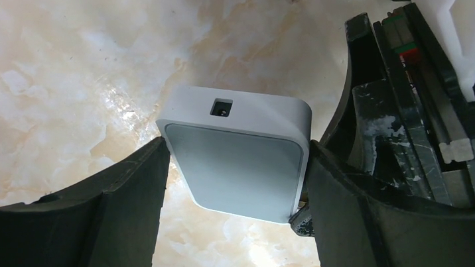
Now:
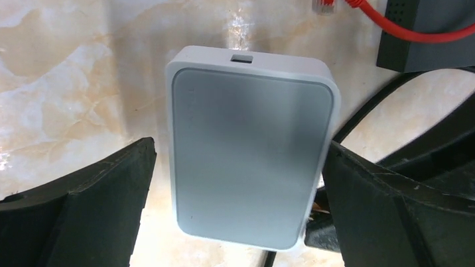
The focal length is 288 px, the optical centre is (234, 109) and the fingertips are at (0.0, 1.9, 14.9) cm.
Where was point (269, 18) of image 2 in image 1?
[252, 34]
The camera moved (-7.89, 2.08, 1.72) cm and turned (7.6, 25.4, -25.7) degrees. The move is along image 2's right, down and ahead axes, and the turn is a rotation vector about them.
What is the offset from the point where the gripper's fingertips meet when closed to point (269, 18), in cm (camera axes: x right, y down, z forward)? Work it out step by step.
Same point in image 1: (252, 34)
Lens distortion: small
Without the rotation = (252, 34) rotated by (-7.6, -25.4, 25.7) degrees = (149, 57)
Disparity in x = 149 − 269 = -120 px
Pixels from centre = 149 − 234 = -85 px
Depth = (focal length × move right − pixels from centre × move ahead) / disparity = (288 × (-7.89) − (-85) × 1.72) / (-120) = (-2272.32 − (-146.2)) / (-120) = -2126.12 / (-120) = 17.7 cm
Right of the camera = (x − centre x) × depth / focal length = (269 − 234) × 17.7 / 288 = 2.2 cm
Down from the camera = (y − centre y) × depth / focal length = (18 − 109) × 17.7 / 288 = -5.6 cm
Offset = (right, down, depth) − fingertips = (2.2, -5.6, 17.7) − (0.0, 1.9, 14.9) = (2.2, -7.5, 2.8) cm
Would the fingertips close on that exact spot? no
